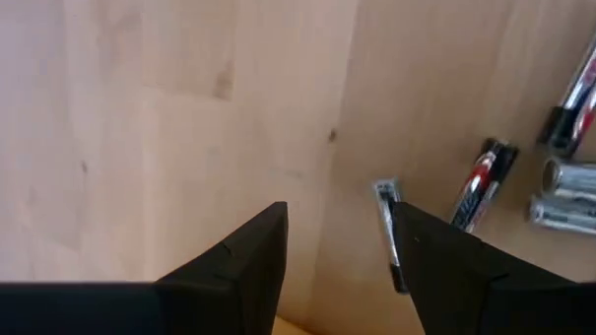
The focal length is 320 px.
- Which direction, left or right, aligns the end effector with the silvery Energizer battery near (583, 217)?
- right
